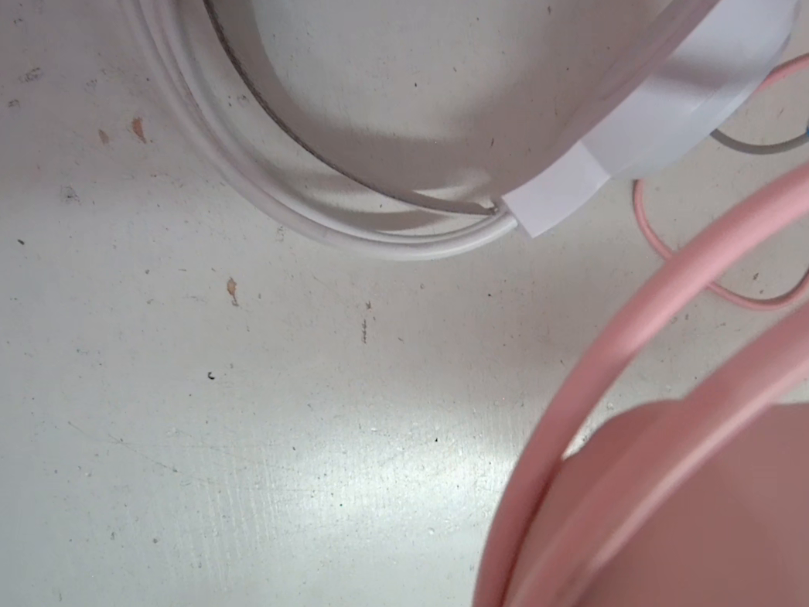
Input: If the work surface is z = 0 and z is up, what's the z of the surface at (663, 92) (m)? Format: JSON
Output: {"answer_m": 0.084}
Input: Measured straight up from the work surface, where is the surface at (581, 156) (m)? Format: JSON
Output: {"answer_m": 0.059}
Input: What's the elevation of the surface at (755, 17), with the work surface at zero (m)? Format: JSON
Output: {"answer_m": 0.095}
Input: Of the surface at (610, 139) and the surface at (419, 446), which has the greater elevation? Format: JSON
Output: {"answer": "surface at (610, 139)"}
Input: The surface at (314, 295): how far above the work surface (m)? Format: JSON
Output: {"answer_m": 0.000}
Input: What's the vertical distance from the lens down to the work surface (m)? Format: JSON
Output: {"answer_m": 0.241}
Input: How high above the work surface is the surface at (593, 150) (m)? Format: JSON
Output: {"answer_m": 0.061}
